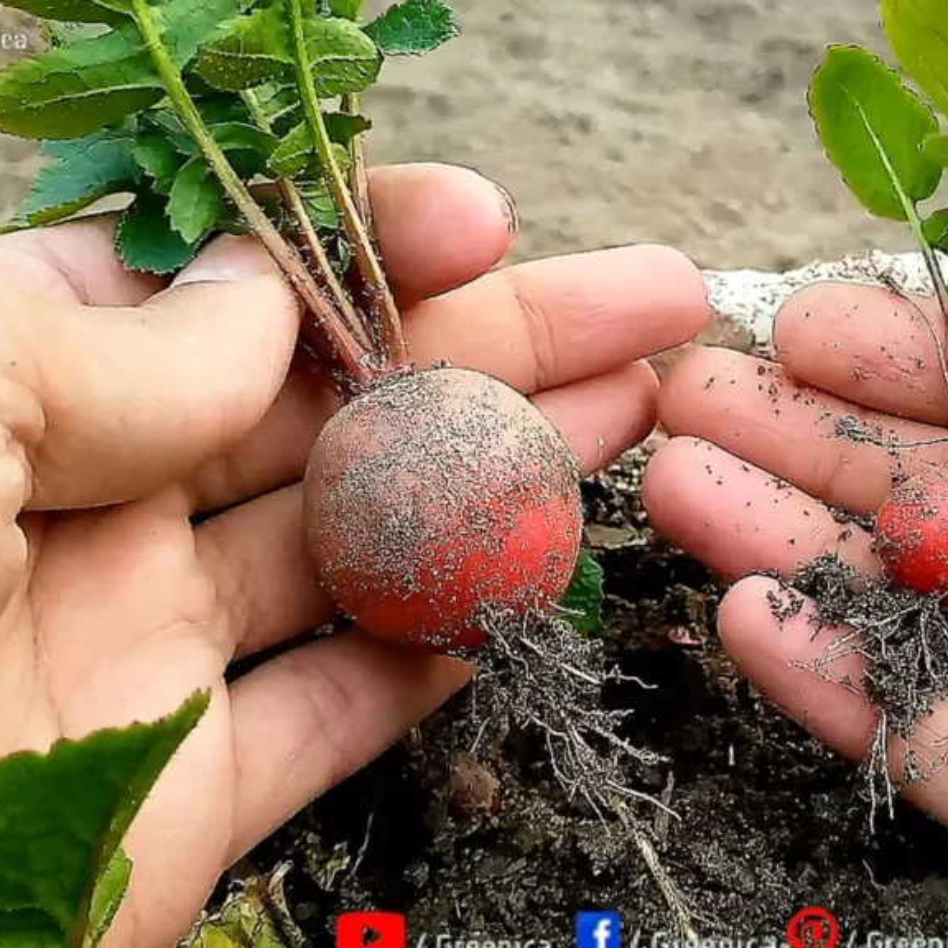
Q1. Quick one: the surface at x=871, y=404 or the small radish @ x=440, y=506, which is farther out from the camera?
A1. surface at x=871, y=404

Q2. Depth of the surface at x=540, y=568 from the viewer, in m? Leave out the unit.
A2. 0.264

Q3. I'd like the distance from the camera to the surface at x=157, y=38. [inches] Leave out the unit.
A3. 10.0

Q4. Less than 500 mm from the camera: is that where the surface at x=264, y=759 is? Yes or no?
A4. Yes.

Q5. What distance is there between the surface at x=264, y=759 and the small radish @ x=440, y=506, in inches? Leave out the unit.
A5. 1.7

